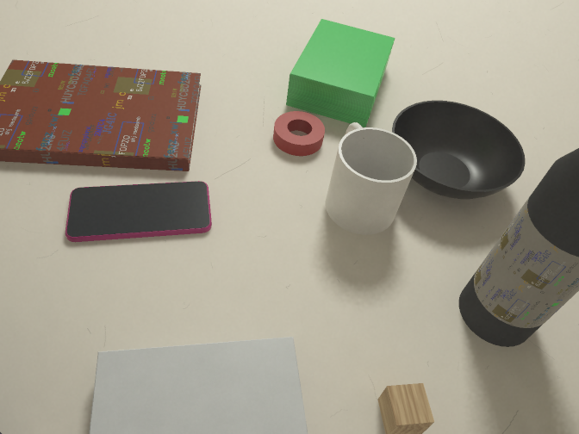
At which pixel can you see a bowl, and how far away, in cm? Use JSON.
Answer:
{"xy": [459, 149], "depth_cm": 65.8}

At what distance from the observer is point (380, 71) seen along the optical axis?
67.5 centimetres

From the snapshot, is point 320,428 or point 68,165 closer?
point 320,428

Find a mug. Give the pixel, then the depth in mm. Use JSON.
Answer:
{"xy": [364, 195], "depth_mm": 510}

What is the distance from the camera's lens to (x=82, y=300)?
1.544 ft

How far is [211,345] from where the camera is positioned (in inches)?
16.64

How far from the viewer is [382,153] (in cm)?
56.6

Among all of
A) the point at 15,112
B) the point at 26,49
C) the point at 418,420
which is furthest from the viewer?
the point at 26,49

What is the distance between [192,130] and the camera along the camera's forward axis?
610 millimetres

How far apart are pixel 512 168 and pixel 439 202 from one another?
0.096m

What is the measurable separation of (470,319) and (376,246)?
0.398 ft

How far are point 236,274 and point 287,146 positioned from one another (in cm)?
19.2

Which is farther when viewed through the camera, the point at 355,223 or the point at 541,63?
the point at 541,63

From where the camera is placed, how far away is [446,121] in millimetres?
659

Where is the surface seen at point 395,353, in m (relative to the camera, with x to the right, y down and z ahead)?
(0.101, 0.129, 0.471)

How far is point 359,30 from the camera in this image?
2.421 feet

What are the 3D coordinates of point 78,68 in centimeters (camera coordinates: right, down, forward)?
(-28.1, -19.8, 66.2)

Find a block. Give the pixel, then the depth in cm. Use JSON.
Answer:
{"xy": [405, 409], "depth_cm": 40.5}

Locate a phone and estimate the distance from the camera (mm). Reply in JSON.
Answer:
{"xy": [138, 211], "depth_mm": 535}

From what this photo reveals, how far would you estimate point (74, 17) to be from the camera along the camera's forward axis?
2.539ft

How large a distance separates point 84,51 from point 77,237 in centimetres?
34.8
